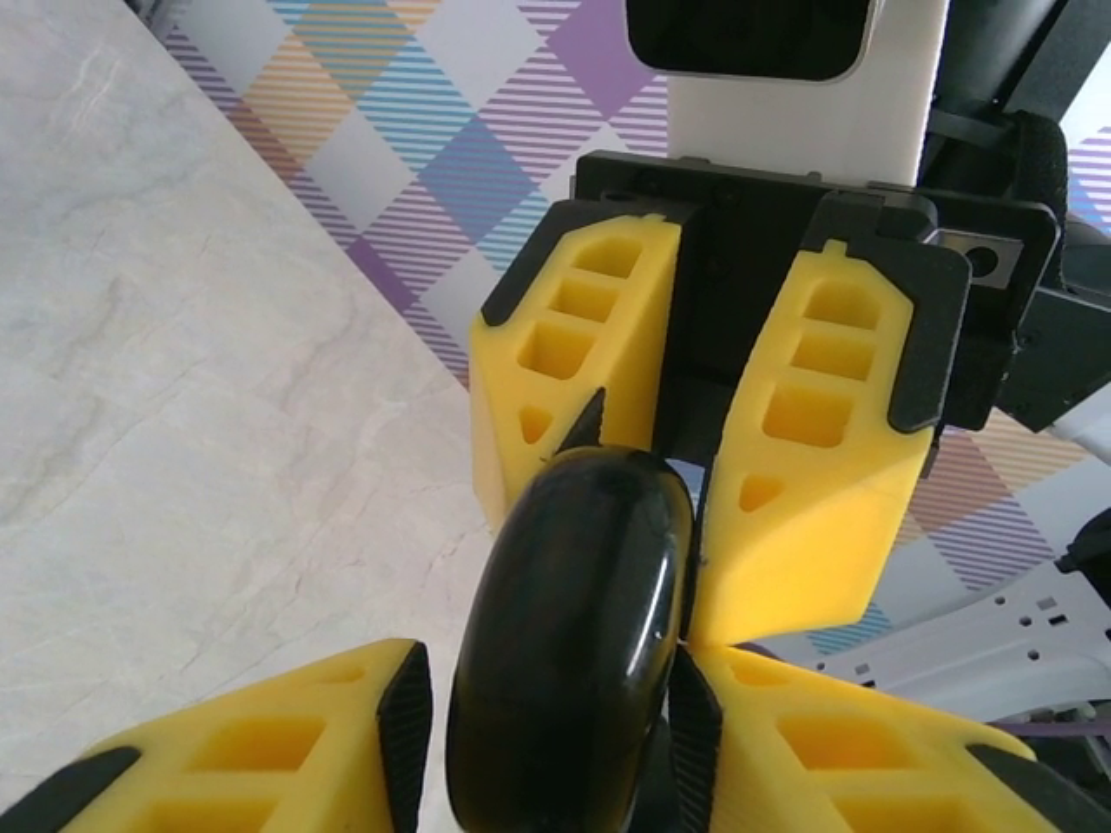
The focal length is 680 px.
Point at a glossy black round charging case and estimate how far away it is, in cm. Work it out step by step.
Location: (565, 642)
Edges: (468, 624), (670, 667)
Size in pixels = √((670 − 468)² + (667 − 624)²) = 207 px
True size ≈ 2.3 cm
Depth = focal length × true size ÷ size in pixels = 680 × 2.3 ÷ 207 = 7.6 cm
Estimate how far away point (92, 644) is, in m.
0.303
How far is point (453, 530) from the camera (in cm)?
54.0
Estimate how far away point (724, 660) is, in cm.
8.0
